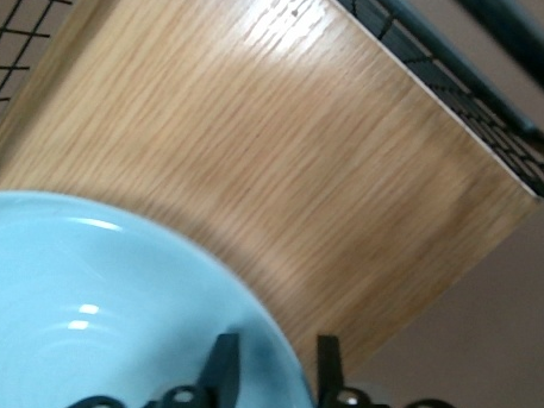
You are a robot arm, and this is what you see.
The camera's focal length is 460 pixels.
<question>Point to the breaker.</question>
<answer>not found</answer>
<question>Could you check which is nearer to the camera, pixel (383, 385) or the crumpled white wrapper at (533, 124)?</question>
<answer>no crumpled white wrapper in view</answer>
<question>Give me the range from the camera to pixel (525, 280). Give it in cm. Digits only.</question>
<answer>30.9</answer>
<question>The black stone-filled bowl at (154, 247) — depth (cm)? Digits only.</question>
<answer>not visible</answer>
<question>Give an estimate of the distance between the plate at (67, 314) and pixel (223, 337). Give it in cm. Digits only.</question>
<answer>6.1</answer>
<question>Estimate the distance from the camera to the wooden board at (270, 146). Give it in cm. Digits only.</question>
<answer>15.1</answer>
